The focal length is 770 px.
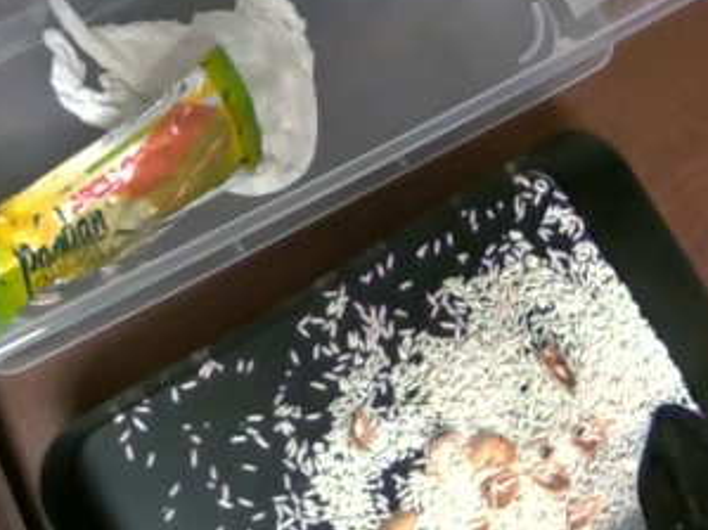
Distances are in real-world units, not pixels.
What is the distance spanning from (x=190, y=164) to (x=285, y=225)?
0.209 ft

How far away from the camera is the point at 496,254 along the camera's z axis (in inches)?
14.23

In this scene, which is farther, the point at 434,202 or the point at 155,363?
the point at 434,202

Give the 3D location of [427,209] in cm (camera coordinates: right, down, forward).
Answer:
(3.3, -2.6, 36.1)

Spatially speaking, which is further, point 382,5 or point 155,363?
point 382,5

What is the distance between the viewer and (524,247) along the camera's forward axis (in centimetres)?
36.5

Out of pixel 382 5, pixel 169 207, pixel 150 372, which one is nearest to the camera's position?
pixel 169 207

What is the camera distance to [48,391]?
1.027ft

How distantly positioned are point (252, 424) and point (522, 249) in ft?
0.475

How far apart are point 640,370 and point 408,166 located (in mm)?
139

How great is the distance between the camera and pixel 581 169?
0.371 metres

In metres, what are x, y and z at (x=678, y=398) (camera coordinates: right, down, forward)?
(0.144, 0.059, 0.375)

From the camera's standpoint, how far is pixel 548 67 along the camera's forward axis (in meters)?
0.290

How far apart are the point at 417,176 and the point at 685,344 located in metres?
0.141

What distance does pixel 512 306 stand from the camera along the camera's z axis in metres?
0.361

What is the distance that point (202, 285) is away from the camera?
0.333 m

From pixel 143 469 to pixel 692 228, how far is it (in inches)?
10.91

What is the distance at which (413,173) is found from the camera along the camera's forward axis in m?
0.361

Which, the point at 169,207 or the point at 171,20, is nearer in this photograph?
the point at 169,207

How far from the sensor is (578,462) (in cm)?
36.1

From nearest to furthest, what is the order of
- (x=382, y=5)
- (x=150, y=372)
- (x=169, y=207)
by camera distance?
(x=169, y=207) < (x=150, y=372) < (x=382, y=5)

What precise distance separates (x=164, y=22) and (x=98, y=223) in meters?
0.089

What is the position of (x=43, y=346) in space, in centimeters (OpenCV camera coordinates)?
(-13.0, 3.5, 31.1)
